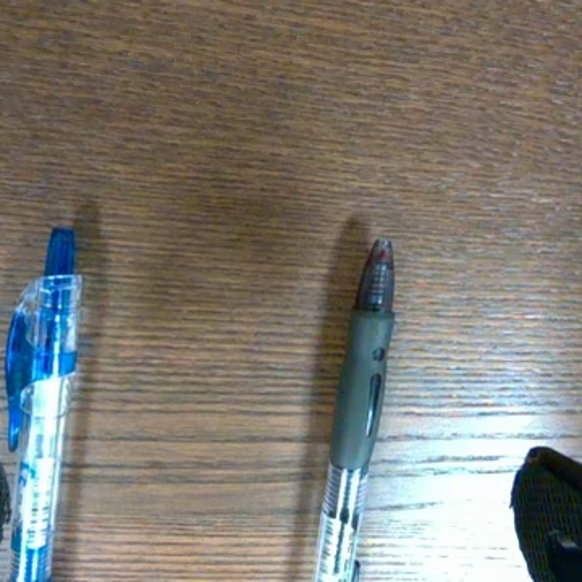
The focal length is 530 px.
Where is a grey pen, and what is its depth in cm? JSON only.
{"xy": [362, 374], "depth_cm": 12.6}
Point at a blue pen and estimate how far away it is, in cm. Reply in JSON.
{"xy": [44, 328], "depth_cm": 11.7}
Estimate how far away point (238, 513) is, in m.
0.14
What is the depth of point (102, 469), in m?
0.13
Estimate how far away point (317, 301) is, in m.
0.13
